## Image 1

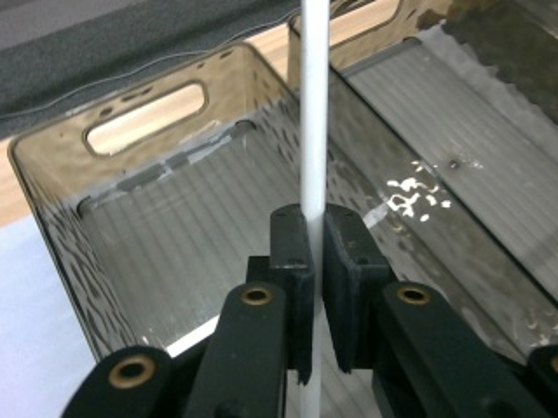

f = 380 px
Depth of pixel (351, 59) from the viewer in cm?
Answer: roughly 33.6 cm
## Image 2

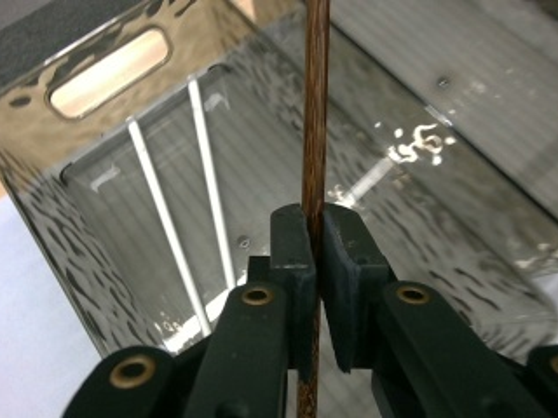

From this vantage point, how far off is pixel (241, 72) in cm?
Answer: roughly 27.6 cm
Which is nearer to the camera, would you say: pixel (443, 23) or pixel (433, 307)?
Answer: pixel (433, 307)
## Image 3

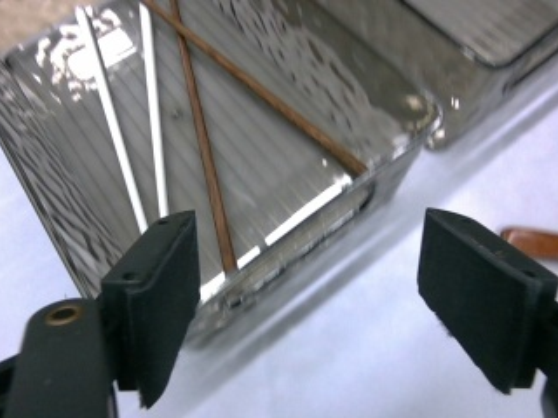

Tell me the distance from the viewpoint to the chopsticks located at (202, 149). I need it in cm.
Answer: roughly 23.7 cm
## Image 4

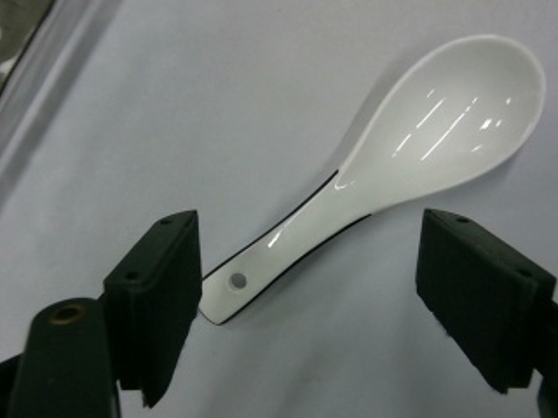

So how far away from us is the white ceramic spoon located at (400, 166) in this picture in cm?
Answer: roughly 13.7 cm
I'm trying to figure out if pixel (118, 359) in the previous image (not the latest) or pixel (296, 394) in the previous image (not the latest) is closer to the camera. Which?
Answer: pixel (118, 359) in the previous image (not the latest)
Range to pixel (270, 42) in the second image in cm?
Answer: roughly 20.5 cm
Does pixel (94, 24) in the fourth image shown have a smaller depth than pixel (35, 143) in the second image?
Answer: yes
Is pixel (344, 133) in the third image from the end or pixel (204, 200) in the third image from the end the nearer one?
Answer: pixel (344, 133) in the third image from the end
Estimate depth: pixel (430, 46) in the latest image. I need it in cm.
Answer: roughly 14.0 cm
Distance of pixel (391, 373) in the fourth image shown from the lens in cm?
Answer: roughly 13.1 cm
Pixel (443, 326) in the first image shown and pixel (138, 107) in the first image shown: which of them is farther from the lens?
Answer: pixel (138, 107) in the first image shown
